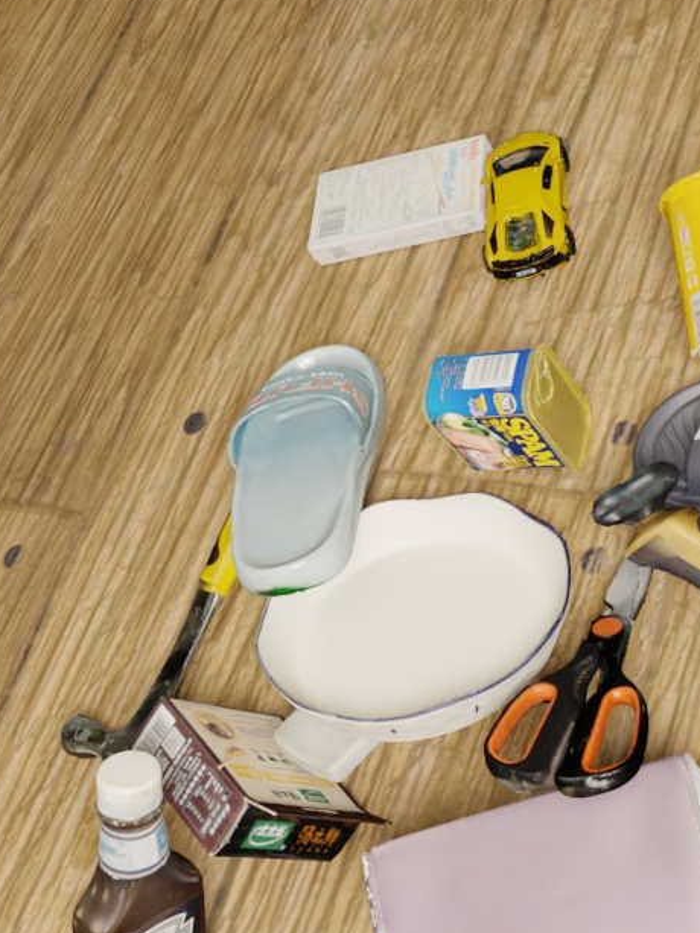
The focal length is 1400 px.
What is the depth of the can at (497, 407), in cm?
96.0
